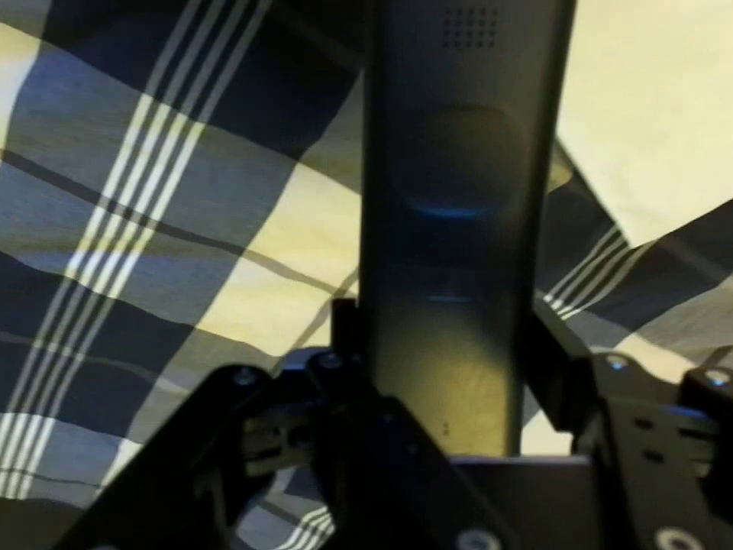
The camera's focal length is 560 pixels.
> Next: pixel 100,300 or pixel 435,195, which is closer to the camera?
pixel 435,195
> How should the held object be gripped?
Hold it gently by its two long sides, without squeezing too hard.
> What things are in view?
A black gripper, a long dark device with a grid of small holes, a plaid cloth and a plain pale area at the upper right.
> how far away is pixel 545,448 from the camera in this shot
about 22 inches
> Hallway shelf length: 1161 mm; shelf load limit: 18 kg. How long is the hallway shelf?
The hallway shelf is 1161 mm long.
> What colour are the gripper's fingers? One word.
Black
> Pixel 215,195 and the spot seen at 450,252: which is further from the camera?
pixel 215,195
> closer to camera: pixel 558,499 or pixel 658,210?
pixel 558,499
